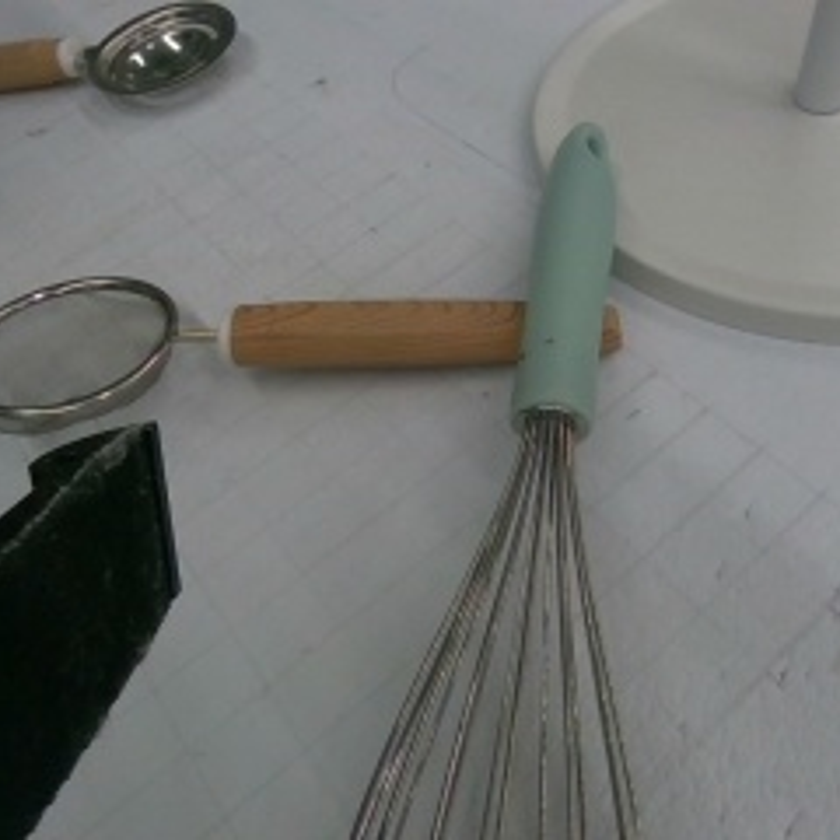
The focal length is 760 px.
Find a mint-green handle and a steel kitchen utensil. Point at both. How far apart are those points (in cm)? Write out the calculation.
Mint-green handle: pixel (558, 341), depth ≈ 19.7 cm
Steel kitchen utensil: pixel (173, 43), depth ≈ 36.2 cm
Difference across the image ≈ 22.6 cm
Depth difference = 36.2 - 19.7 = 16.5 cm
Total distance = sqrt(difference across the image^2 + depth difference^2) = sqrt(22.6^2 + 16.5^2) = 28.0 cm
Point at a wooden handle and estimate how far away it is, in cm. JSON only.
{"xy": [19, 64], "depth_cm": 36.2}
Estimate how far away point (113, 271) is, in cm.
29.3
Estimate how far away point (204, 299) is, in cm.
27.7
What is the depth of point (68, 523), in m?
0.071
